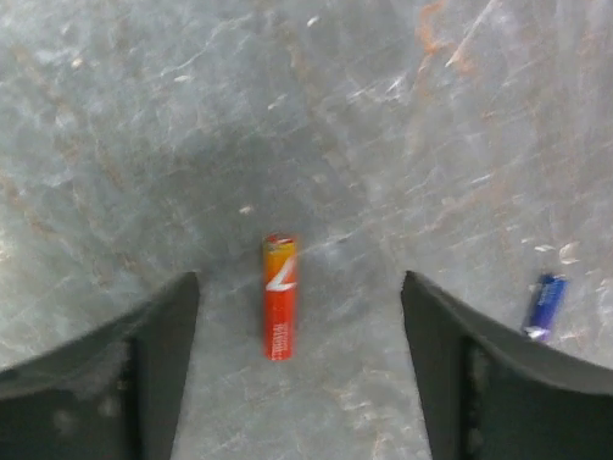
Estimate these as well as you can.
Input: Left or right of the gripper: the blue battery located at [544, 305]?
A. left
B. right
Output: B. right
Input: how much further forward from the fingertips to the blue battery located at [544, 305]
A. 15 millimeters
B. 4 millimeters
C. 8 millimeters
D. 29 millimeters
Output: D. 29 millimeters
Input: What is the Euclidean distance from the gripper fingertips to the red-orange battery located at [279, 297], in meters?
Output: 0.013 meters
